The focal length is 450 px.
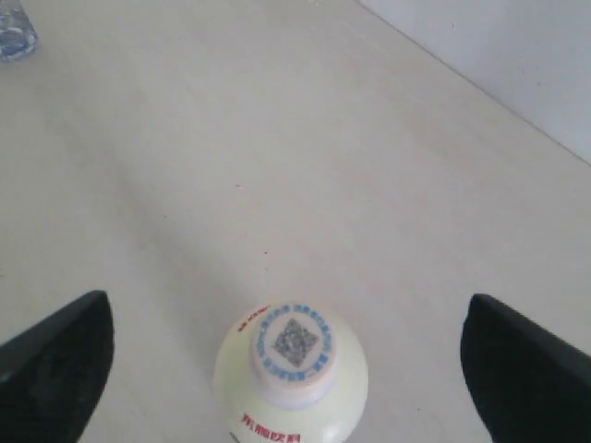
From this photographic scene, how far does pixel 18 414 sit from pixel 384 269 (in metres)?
0.351

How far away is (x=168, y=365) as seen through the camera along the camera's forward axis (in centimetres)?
35.1

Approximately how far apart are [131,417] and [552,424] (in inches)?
12.83

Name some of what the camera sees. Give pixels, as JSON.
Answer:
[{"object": "clear bottle", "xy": [14, 28]}]

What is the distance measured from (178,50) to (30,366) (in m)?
0.522

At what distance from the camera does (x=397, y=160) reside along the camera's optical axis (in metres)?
0.463

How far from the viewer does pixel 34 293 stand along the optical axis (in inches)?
14.99

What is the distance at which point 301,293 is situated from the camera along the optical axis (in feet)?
1.257

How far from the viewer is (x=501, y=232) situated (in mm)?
419

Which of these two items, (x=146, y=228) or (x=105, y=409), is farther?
(x=146, y=228)

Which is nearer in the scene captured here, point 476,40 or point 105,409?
point 105,409

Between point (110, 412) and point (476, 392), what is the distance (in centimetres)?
7.8

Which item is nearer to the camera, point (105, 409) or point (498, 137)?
point (105, 409)

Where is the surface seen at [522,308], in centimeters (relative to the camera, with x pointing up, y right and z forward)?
(-8.7, 18.9, 38.0)

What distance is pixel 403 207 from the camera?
1.418 ft

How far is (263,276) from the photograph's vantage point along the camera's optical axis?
39.1cm

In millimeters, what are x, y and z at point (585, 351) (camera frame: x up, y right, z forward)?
(-117, 230, 362)

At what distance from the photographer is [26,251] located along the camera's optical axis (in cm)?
40.1
